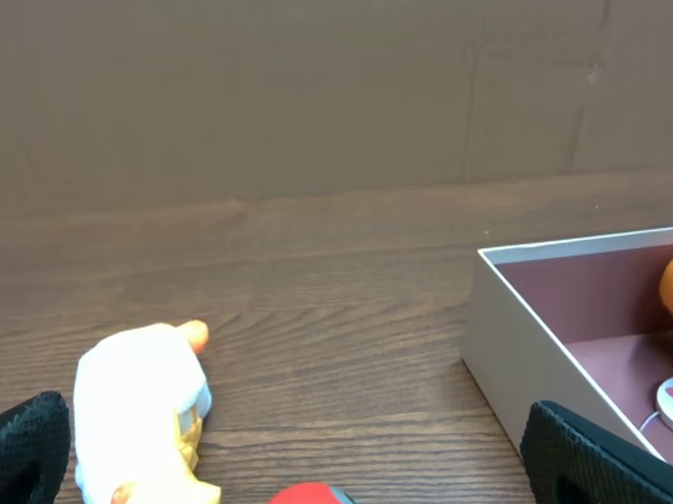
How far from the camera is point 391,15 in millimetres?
520

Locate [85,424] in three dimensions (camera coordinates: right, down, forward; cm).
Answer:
(-13.0, 9.0, 23.2)

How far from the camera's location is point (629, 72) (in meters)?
0.59

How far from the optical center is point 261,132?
56.7 cm

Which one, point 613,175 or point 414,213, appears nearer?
point 414,213

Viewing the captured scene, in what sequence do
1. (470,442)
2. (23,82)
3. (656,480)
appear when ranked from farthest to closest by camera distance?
(23,82) > (470,442) > (656,480)

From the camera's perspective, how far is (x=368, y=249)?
49.2 centimetres

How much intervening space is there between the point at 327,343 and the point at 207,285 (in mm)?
143

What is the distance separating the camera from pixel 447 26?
53.4 cm

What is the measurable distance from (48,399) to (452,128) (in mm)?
578

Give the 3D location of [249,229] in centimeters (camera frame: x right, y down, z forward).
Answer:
(-10.2, -2.7, 54.0)

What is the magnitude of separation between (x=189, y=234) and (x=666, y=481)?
51.7cm

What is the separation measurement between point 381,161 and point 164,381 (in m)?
0.43

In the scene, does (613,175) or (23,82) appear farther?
(613,175)

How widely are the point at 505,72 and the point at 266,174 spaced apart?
1.025ft

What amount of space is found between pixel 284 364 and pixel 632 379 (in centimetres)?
23.8

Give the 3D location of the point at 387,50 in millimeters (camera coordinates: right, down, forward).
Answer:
(57, -230, 539)

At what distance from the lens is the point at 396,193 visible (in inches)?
24.28

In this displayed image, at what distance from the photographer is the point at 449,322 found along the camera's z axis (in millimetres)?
387

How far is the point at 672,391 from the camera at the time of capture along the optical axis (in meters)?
0.31

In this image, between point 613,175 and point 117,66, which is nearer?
point 117,66

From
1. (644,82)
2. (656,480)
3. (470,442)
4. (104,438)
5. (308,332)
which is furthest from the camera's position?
(644,82)

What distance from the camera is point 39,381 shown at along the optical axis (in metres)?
0.33
